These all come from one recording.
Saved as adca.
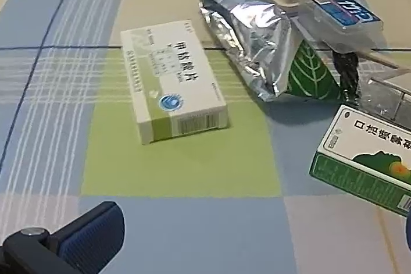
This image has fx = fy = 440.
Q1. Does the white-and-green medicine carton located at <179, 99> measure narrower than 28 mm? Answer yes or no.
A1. no

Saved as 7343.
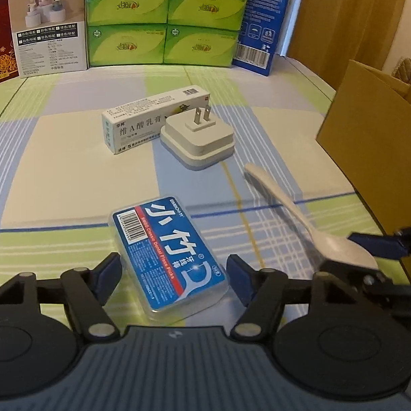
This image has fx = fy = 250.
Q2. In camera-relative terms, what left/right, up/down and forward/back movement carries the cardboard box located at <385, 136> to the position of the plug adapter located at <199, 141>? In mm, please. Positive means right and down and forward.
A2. -200, +13, +37

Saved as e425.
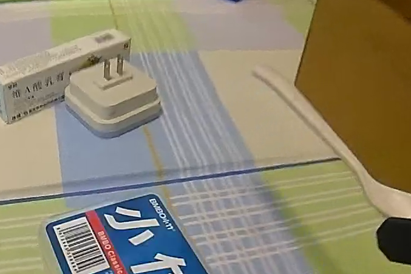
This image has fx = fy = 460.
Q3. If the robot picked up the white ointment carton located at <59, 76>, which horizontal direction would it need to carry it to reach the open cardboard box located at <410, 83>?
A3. right

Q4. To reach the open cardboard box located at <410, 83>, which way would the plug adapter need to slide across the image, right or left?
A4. right

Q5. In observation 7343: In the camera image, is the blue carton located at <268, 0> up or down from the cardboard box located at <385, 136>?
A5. up

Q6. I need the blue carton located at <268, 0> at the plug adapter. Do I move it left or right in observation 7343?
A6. left

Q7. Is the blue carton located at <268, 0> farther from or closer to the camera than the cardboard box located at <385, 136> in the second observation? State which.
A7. farther

